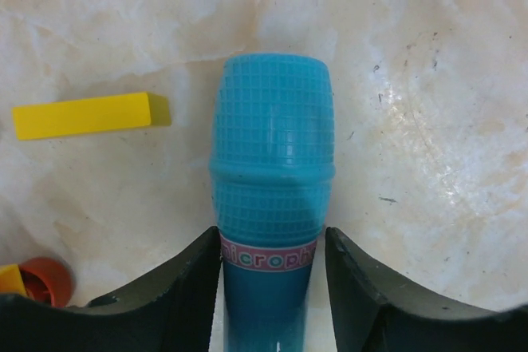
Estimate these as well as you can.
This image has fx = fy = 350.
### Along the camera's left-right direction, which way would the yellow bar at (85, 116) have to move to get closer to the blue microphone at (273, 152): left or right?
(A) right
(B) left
A

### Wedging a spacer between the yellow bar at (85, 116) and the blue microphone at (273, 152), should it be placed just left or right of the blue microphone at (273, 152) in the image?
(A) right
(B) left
B

